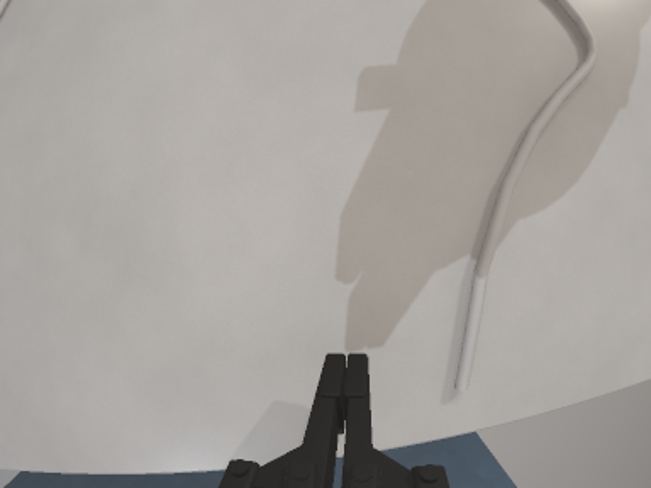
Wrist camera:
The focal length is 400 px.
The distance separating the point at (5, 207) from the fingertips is 16.0 cm.
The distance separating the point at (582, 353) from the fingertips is 10.3 cm.
